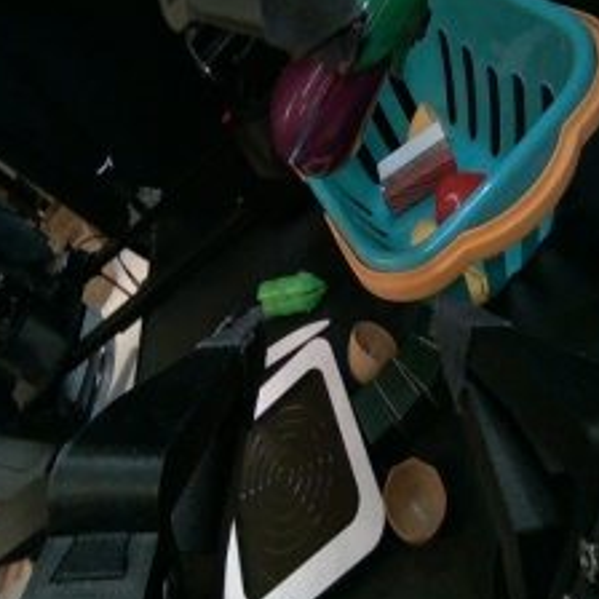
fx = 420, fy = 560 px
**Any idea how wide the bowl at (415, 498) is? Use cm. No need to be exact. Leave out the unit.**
5

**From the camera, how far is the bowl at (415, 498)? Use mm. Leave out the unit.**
343

